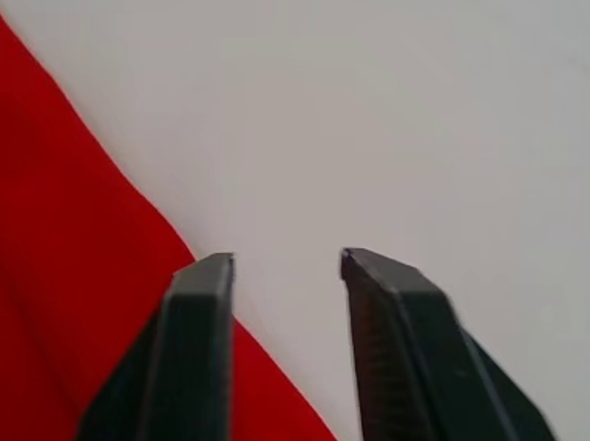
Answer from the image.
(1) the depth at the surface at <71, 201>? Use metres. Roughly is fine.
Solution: around 0.17 m
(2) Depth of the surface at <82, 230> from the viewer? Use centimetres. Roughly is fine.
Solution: around 17 cm
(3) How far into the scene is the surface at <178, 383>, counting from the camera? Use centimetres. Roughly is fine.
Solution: around 6 cm
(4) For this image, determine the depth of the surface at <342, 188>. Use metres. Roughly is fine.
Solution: around 0.19 m
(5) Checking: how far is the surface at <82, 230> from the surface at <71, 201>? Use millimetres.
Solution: around 12 mm
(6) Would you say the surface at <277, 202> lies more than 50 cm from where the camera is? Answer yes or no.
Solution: no
